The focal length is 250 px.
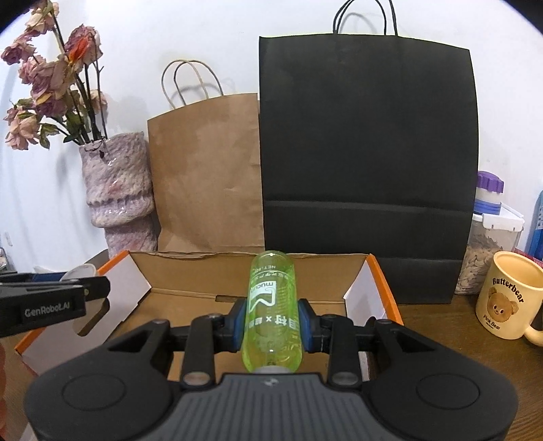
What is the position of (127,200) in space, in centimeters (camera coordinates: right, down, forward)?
(-23.5, -7.2, 35.8)

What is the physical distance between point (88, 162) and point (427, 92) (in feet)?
1.556

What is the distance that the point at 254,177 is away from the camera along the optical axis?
0.329 meters

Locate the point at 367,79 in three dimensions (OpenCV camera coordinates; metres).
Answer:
(0.099, -0.173, 0.207)

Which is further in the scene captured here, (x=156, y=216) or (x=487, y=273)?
(x=156, y=216)

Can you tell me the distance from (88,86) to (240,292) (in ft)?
1.246

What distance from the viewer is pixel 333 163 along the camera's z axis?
0.832 feet

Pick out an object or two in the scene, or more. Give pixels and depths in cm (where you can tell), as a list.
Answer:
- yellow mug [505, 299]
- green plastic bottle [271, 305]: 12.5 cm

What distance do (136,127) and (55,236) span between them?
0.566 m

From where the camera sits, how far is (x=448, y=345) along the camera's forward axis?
0.211 metres

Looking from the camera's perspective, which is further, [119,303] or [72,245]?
[72,245]

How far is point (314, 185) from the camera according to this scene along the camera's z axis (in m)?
0.267

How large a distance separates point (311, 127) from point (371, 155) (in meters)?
0.070

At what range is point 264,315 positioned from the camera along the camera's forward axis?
12.0cm

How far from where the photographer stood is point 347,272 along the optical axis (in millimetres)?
283

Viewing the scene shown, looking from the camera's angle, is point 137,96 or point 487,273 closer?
point 487,273

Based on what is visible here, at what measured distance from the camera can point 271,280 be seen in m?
0.142

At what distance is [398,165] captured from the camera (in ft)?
0.769
